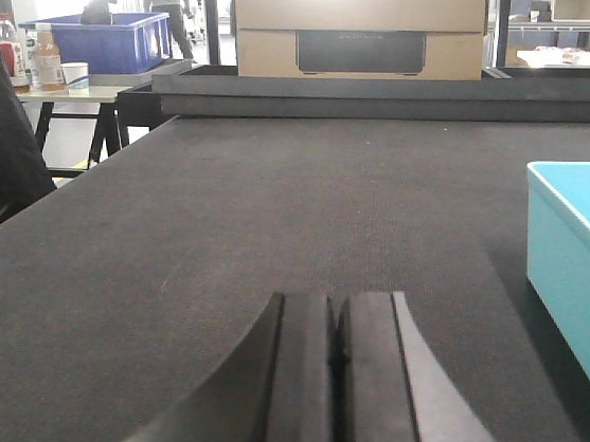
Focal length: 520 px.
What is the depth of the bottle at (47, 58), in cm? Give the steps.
Physical size ≈ 18.9 cm
Edge pixels: (42, 23), (53, 90)
Apparent size = sqrt((53 - 42)^2 + (90 - 23)^2) = 68 px
Depth = focal length * physical size / apparent size = 520 * 18.9 / 68 = 144.5 cm
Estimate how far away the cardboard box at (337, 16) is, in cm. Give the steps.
Physical size ≈ 45.8 cm
Edge pixels: (236, 16), (485, 18)
Apparent size = sqrt((485 - 236)^2 + (18 - 16)^2) = 249 px
Depth = focal length * physical size / apparent size = 520 * 45.8 / 249 = 95.6 cm
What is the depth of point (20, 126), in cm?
96.5
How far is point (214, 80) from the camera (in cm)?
96.5
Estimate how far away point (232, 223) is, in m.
0.548
